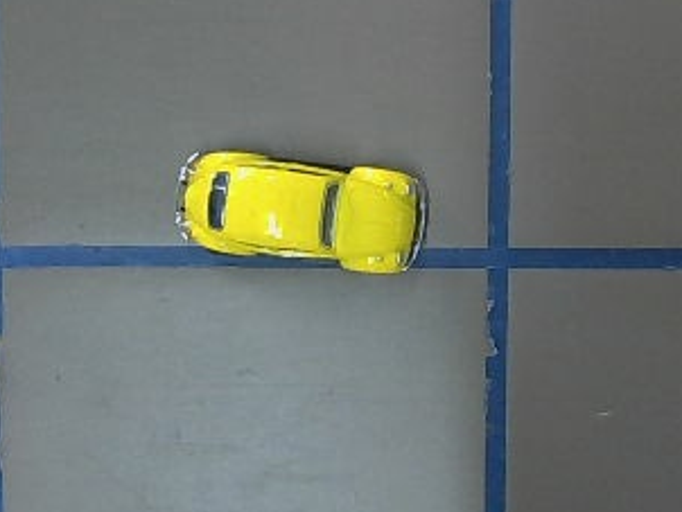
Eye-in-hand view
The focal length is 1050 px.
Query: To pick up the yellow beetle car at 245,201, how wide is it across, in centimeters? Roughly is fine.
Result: 4
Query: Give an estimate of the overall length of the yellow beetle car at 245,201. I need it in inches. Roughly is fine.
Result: 4
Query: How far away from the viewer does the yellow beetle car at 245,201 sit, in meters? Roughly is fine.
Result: 0.46
